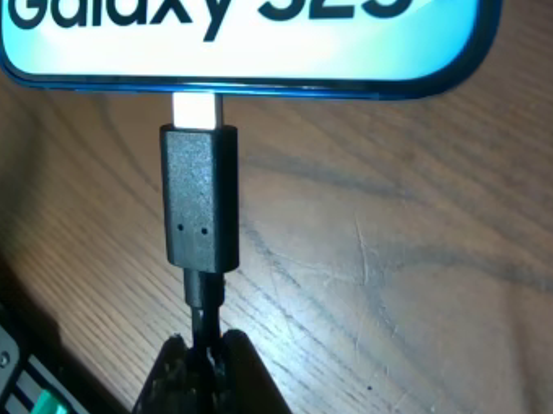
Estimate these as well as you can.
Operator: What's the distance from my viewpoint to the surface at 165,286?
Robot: The surface at 165,286 appears at a camera distance of 0.311 m.
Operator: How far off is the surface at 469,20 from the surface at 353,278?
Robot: The segment joining the surface at 353,278 and the surface at 469,20 has a length of 0.219 m.
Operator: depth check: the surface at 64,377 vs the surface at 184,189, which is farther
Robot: In terms of distance to the camera, between the surface at 64,377 and the surface at 184,189 the larger belongs to the surface at 64,377.
